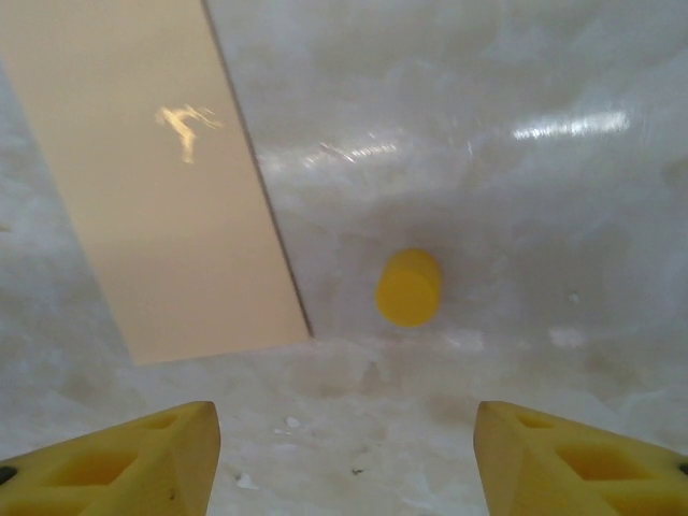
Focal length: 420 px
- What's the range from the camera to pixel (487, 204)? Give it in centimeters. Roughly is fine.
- I'd say 17 centimeters.
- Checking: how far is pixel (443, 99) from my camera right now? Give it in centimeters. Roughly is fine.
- Maybe 16 centimeters.
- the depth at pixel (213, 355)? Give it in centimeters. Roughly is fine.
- Its depth is about 22 centimeters.
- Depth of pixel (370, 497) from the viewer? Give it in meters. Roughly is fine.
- Roughly 0.23 meters.
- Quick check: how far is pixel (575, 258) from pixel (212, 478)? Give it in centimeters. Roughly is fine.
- About 15 centimeters.
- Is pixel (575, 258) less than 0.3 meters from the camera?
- yes
